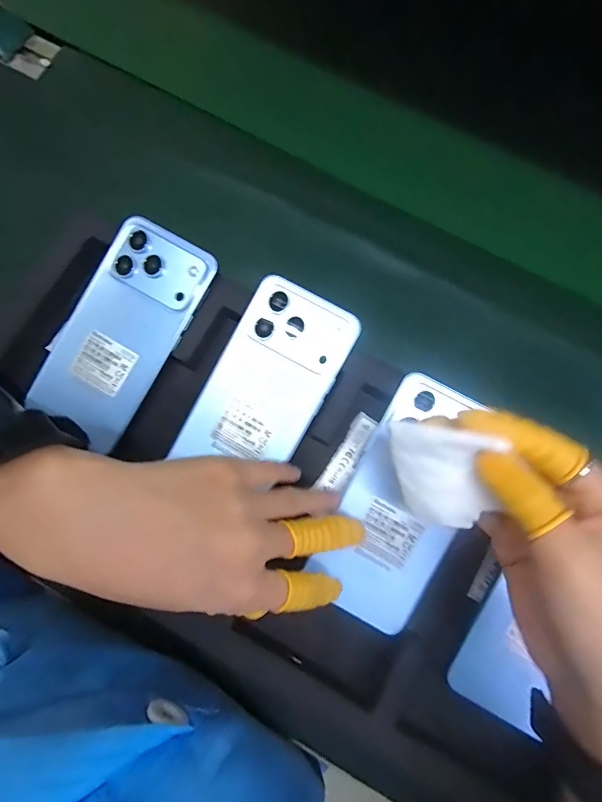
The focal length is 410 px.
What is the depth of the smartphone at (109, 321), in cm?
29.1
